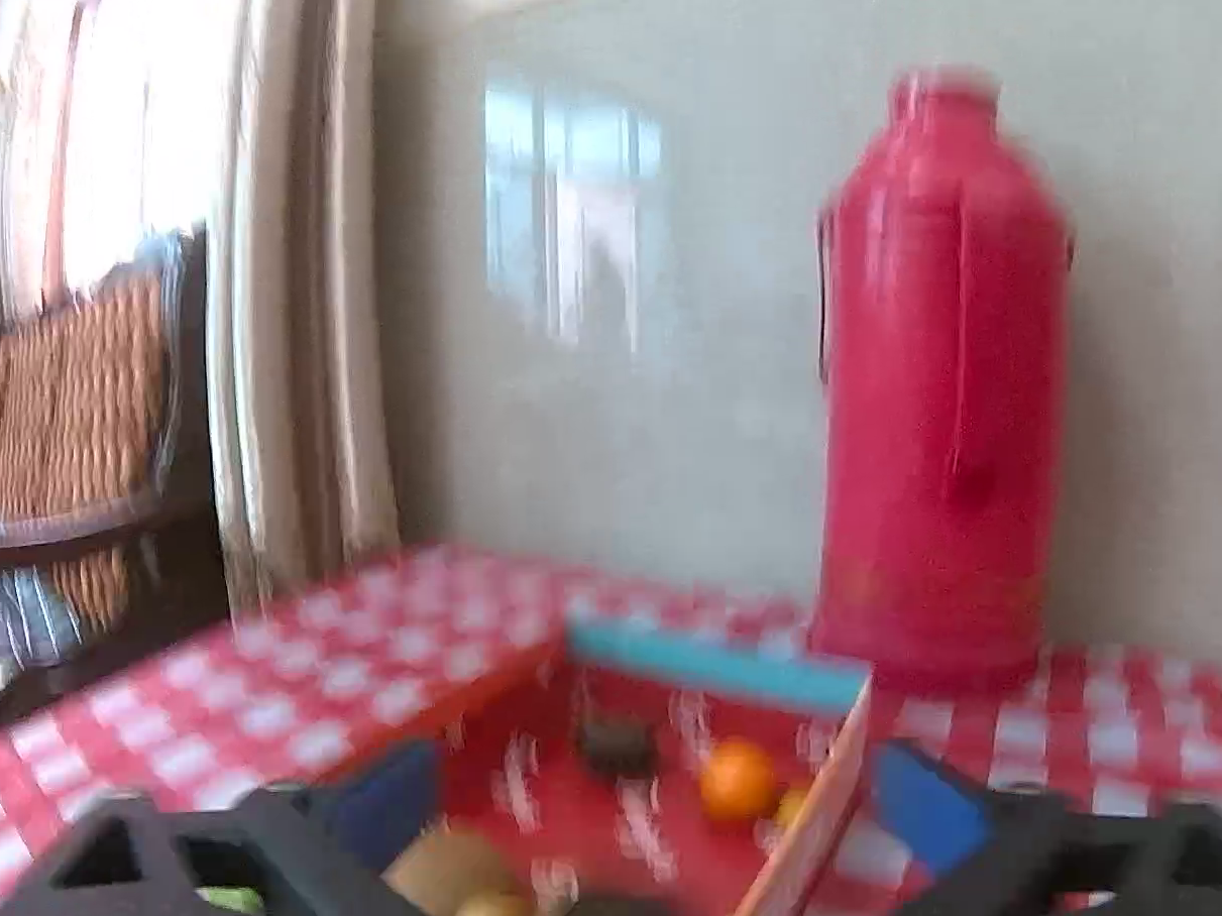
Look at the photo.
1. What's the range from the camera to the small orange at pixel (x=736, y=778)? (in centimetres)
The depth is 30 cm.
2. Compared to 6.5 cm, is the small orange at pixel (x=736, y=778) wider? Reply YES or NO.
NO.
